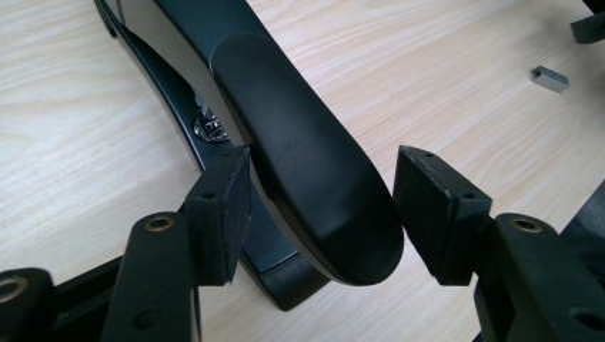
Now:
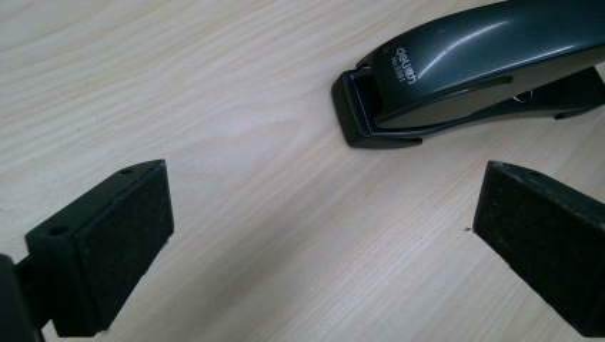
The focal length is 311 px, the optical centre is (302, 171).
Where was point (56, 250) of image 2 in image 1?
on the gripper
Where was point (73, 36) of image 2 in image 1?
out of view
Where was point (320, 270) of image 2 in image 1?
[122, 240]
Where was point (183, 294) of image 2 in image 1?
out of view
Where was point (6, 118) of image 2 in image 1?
out of view
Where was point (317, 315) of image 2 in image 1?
hidden
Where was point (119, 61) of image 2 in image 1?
out of view
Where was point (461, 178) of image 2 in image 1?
hidden
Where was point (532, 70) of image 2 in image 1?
moved
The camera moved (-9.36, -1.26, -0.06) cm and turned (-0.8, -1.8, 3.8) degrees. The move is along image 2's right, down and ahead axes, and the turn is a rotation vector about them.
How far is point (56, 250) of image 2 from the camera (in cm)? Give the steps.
Match in image 1: it moves with the camera, so can't triangulate
Estimated depth ≈ 5.6 cm
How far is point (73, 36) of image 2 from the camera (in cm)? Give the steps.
Match in image 1: out of view, so can't triangulate
Estimated depth ≈ 17.1 cm
